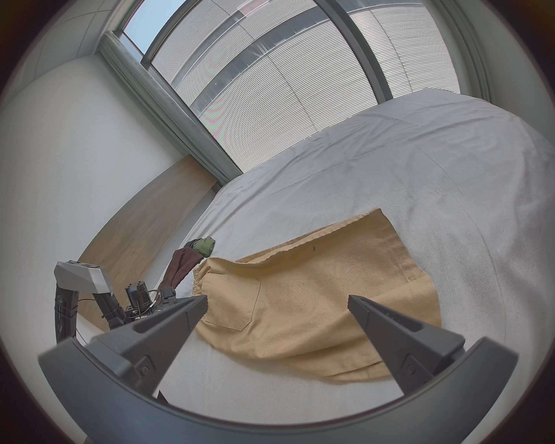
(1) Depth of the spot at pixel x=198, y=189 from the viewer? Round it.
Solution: Approximately 123 centimeters
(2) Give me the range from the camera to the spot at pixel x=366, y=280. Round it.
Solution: Approximately 18 centimeters
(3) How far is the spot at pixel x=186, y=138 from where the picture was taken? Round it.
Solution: Approximately 110 centimeters
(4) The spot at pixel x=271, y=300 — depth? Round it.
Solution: Approximately 26 centimeters
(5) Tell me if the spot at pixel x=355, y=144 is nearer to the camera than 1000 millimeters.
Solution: Yes
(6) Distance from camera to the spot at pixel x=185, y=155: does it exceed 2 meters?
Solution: No
